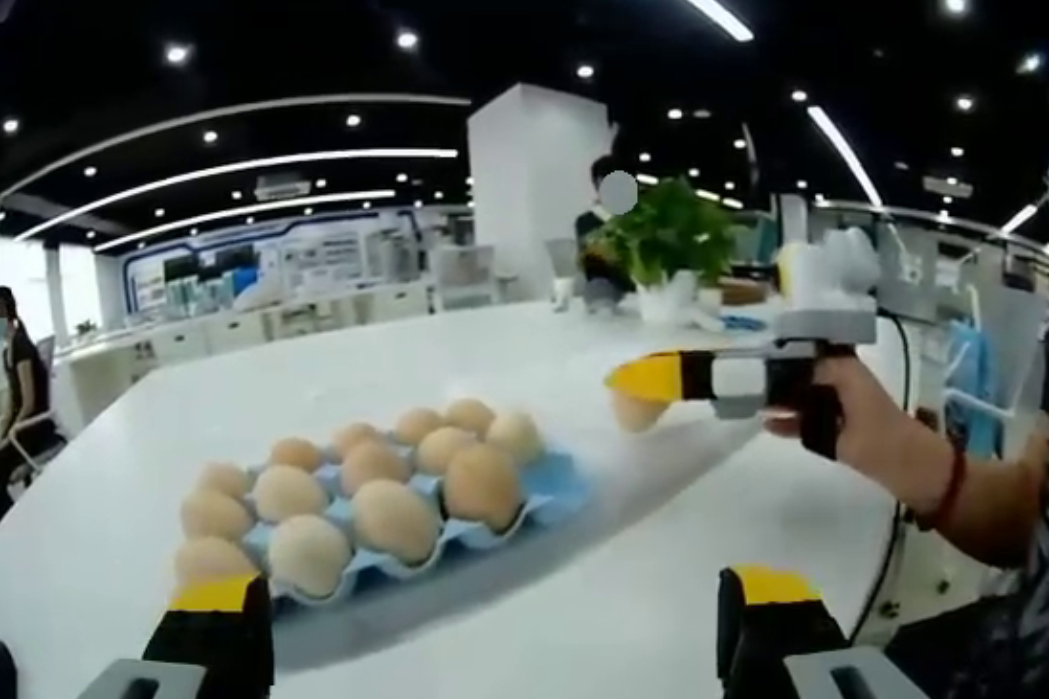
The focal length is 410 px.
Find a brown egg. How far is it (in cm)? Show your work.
Position in the image: (439, 447)
Opposite edges: (419, 471), (461, 429)
Size in pixels = sqrt((461 - 419)**2 + (471 - 429)**2) = 59 px
Actual size ~ 3.7 cm
Depth = focal length * actual size / size in pixels = 410 * 3.7 / 59 = 25.7 cm
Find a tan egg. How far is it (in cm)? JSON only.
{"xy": [397, 521], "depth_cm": 18.0}
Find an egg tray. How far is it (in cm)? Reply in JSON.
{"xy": [557, 493], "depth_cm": 22.9}
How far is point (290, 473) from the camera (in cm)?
20.6
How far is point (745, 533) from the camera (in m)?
0.203
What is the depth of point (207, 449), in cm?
37.1
